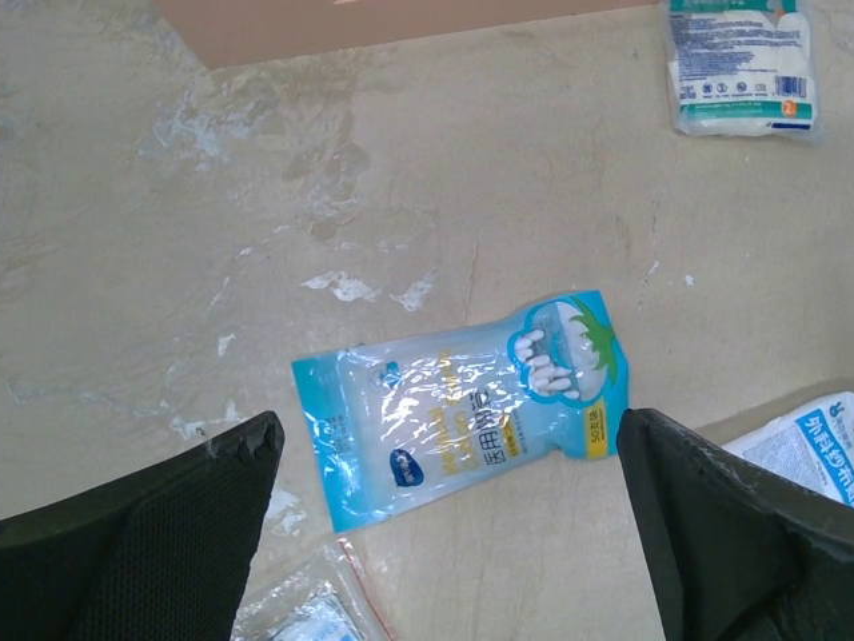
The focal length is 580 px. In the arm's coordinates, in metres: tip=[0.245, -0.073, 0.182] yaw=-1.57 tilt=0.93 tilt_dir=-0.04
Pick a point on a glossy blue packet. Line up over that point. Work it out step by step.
Glossy blue packet: pixel (438, 407)
Going straight down, the gripper lands at: (458, 403)
Offset right in the image ~ -0.010 m
Offset up in the image ~ -0.003 m
Image right, in the arm's axes = (cos(yaw), sin(yaw)) = (cos(-1.57), sin(-1.57)) = (0.001, -1.000)
Image up, in the arm's axes = (-sin(yaw), cos(yaw)) = (1.000, 0.001)
Move = offset right * image right + offset up * image up = -0.010 * (0.001, -1.000) + (-0.003) * (1.000, 0.001) = (-0.003, 0.010) m
Goal = tip + move = (0.245, -0.073) + (-0.003, 0.010) = (0.242, -0.063) m
Length of the move = sqrt((-0.003)**2 + 0.010**2) = 0.010 m
Lined up already (within 0.02 m)? 0.010 < 0.02, so yes
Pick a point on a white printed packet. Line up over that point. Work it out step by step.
White printed packet: pixel (739, 50)
Going straight down, the gripper lands at: (458, 403)
Offset right in the image ~ 0.160 m
Offset up in the image ~ 0.201 m
Image right, in the arm's axes = (cos(yaw), sin(yaw)) = (cos(-1.57), sin(-1.57)) = (0.001, -1.000)
Image up, in the arm's axes = (-sin(yaw), cos(yaw)) = (1.000, 0.001)
Move = offset right * image right + offset up * image up = 0.160 * (0.001, -1.000) + 0.201 * (1.000, 0.001) = (0.201, -0.160) m
Goal = tip + move = (0.245, -0.073) + (0.201, -0.160) = (0.446, -0.233) m
Length of the move = sqrt(0.201**2 + (-0.160)**2) = 0.257 m
Lined up already (within 0.02 m)? 0.257 >= 0.02, so no
